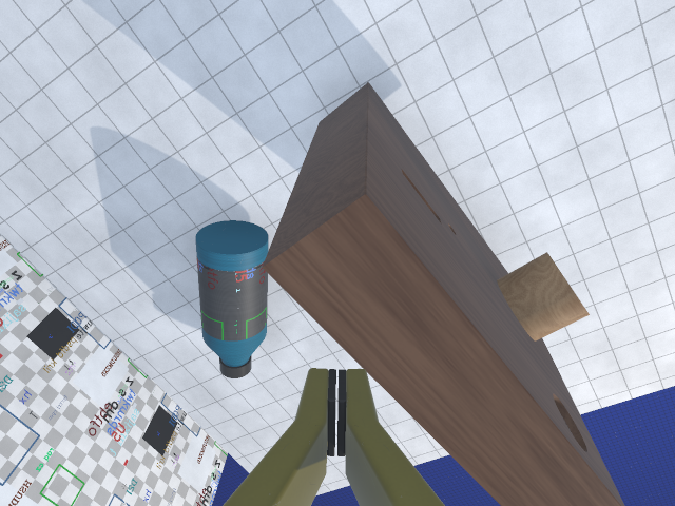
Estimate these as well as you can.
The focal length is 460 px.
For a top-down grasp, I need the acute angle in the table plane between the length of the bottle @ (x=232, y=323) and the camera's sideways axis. 85°
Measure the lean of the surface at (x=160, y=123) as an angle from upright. 90°
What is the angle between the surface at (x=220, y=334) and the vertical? 81°
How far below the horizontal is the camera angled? 60°
